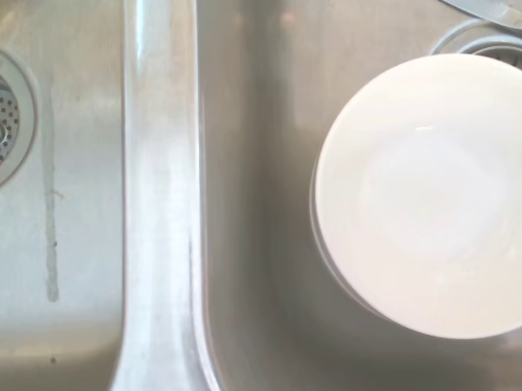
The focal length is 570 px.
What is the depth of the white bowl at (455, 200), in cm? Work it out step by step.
True size: about 15.3 cm
Edges: (405, 325), (509, 66)
Size in pixels = sqrt((509 - 405)^2 + (325 - 66)^2) = 279 px
Distance from the camera = focal length * true size / size in pixels = 570 * 15.3 / 279 = 31.3 cm
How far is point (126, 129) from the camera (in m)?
0.217
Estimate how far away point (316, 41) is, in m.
0.414
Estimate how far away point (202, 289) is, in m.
0.214
